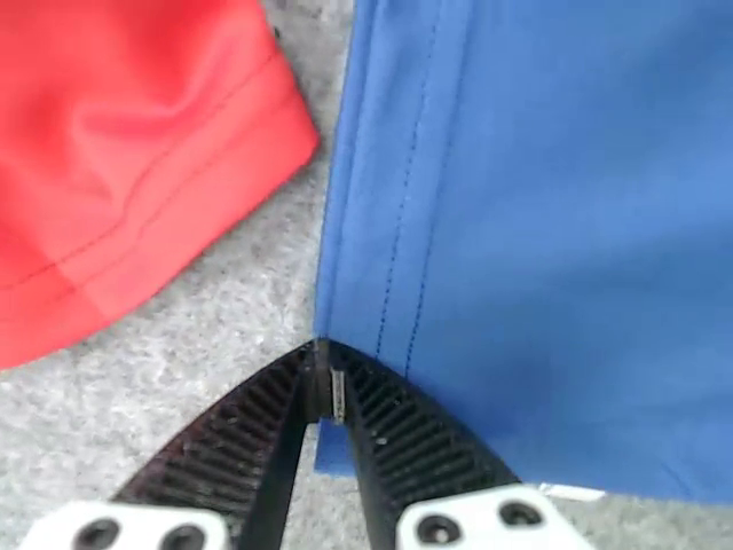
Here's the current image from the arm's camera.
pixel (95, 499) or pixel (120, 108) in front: pixel (120, 108)
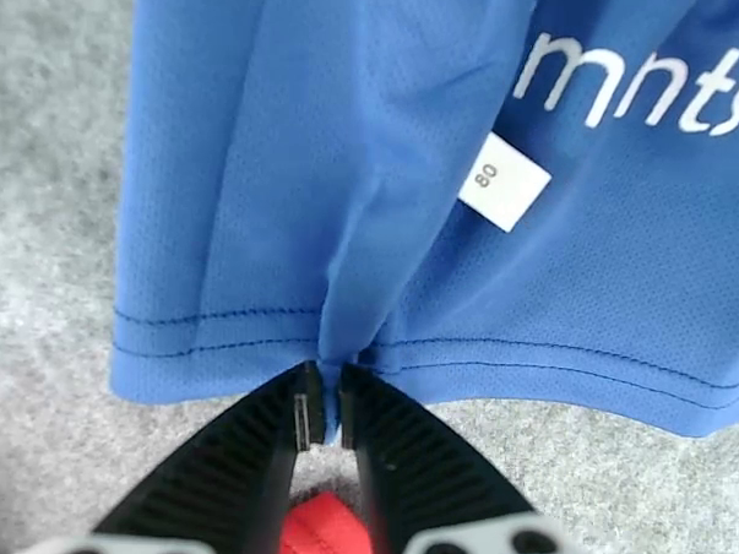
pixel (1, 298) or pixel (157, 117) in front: pixel (157, 117)
